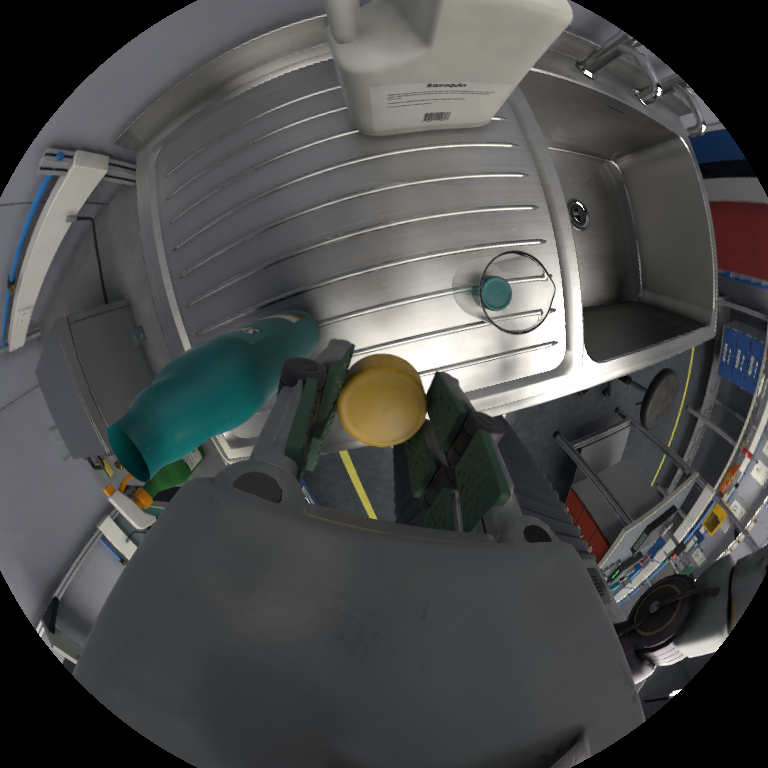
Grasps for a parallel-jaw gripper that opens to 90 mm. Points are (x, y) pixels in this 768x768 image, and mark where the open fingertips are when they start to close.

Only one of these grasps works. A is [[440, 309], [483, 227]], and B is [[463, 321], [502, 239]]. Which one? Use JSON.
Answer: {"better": "B", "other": "slips"}

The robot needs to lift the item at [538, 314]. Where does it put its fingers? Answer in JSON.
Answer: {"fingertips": [[478, 326], [483, 249]]}

